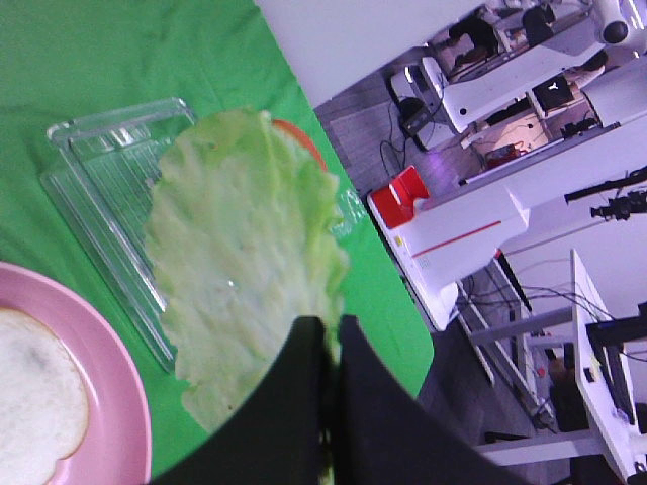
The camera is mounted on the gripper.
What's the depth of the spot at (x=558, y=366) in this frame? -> Measured from the camera, the spot at (x=558, y=366) is 11 feet away.
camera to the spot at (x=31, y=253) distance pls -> In camera coordinates, the spot at (x=31, y=253) has a depth of 1 foot.
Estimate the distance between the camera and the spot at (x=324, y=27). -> The spot at (x=324, y=27) has a depth from the camera of 2 feet.
